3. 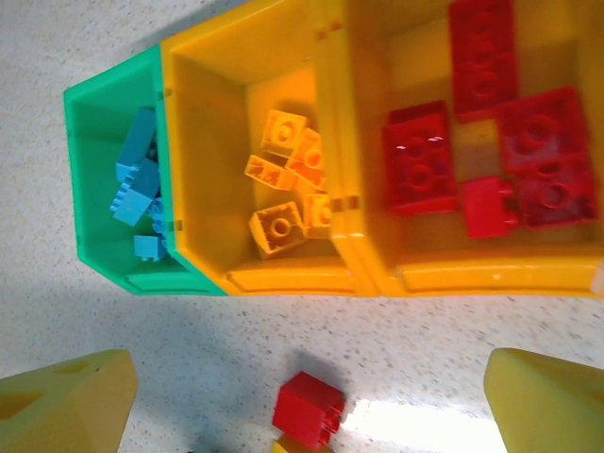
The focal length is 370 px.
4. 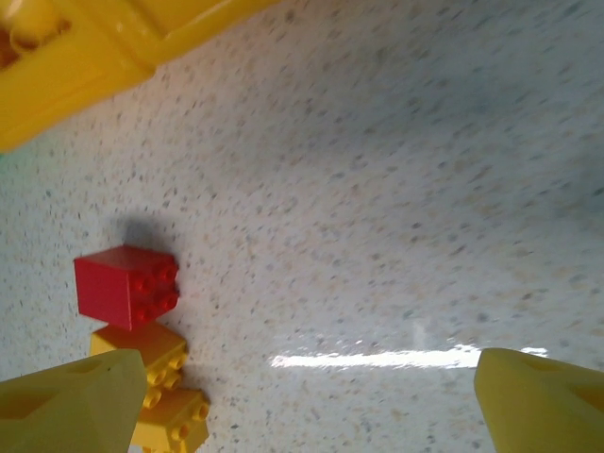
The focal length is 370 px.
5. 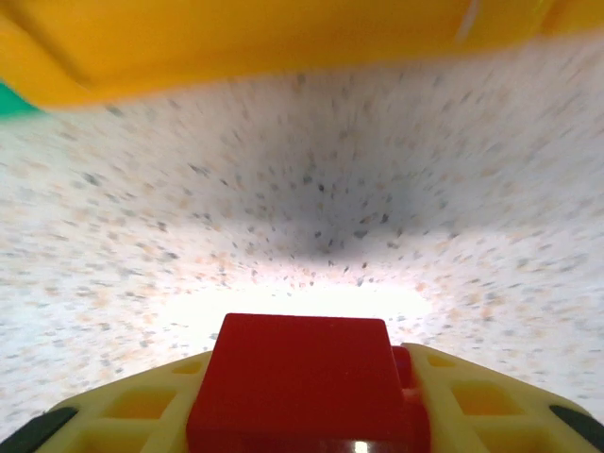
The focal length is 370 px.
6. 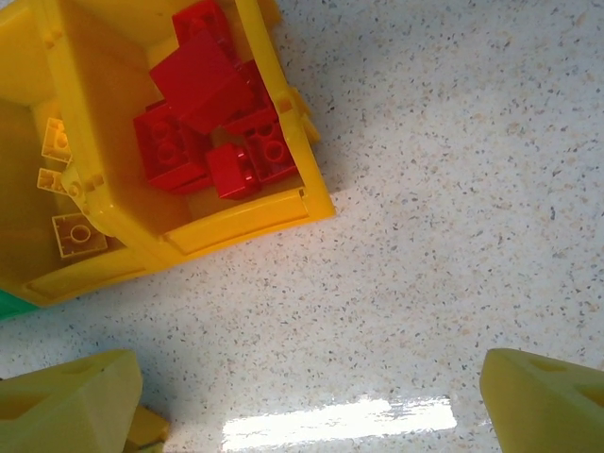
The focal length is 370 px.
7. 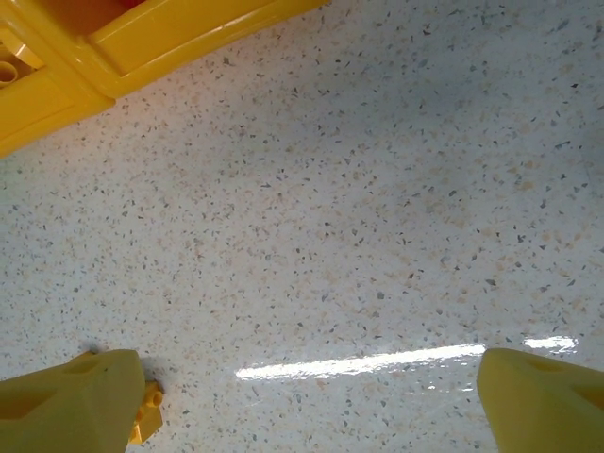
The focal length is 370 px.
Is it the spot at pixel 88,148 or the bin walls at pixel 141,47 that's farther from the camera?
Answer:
The spot at pixel 88,148.
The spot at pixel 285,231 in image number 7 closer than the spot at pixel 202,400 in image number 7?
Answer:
Yep.
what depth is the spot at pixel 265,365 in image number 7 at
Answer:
21.0 cm.
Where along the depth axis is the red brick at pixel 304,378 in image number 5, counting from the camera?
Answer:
7.5 cm.
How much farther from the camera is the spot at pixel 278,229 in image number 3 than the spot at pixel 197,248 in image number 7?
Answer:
6.2 cm.
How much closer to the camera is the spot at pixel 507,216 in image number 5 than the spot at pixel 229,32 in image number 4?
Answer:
4.0 cm.
